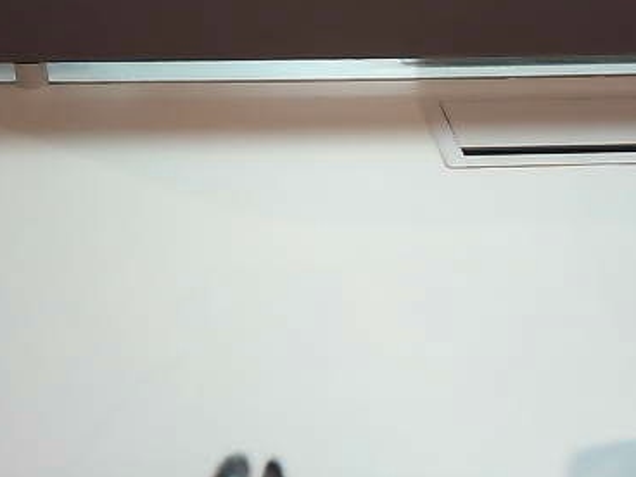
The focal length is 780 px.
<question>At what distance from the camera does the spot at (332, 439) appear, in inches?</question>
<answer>12.3 inches</answer>
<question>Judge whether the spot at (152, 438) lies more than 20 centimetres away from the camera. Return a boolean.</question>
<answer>True</answer>
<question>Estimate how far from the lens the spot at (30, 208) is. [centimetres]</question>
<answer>46.0 centimetres</answer>
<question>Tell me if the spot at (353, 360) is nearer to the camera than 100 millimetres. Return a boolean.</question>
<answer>False</answer>
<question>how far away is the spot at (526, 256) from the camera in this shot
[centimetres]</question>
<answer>41.7 centimetres</answer>
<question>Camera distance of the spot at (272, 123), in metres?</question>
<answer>0.558 metres</answer>
